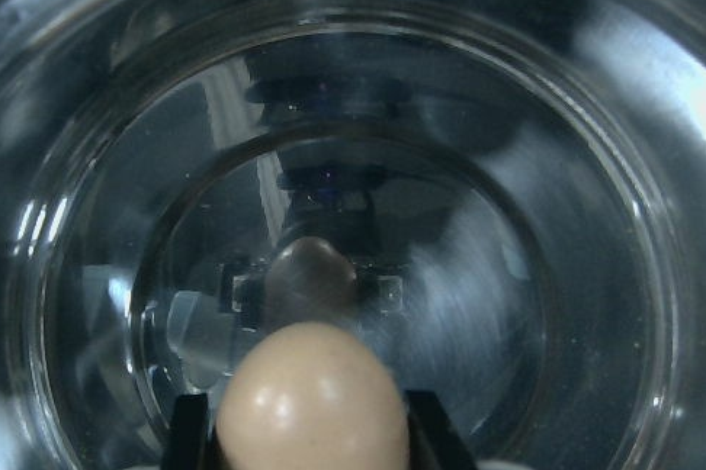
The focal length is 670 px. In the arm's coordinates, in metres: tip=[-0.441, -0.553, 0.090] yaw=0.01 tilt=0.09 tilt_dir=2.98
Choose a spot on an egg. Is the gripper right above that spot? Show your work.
Egg: at (311, 417)
Spot straight below the gripper: (304, 436)
Error right in the image ≈ 0.002 m
Error up in the image ≈ 0.017 m
Image right, in the arm's axes = (cos(yaw), sin(yaw)) = (cos(0.01), sin(0.01)) = (1.000, 0.010)
Image up, in the arm's axes = (-sin(yaw), cos(yaw)) = (-0.010, 1.000)
Move = error right × image right + error up × image up = 0.002 × (1.000, 0.010) + 0.017 × (-0.010, 1.000) = (0.002, 0.017) m
Goal = tip + move = (-0.441, -0.553) + (0.002, 0.017) = (-0.439, -0.536) m
Distance to move = √(0.002² + 0.017²) = 0.017 m
Lined up (within 0.02 m)? 0.017 < 0.02, so yes
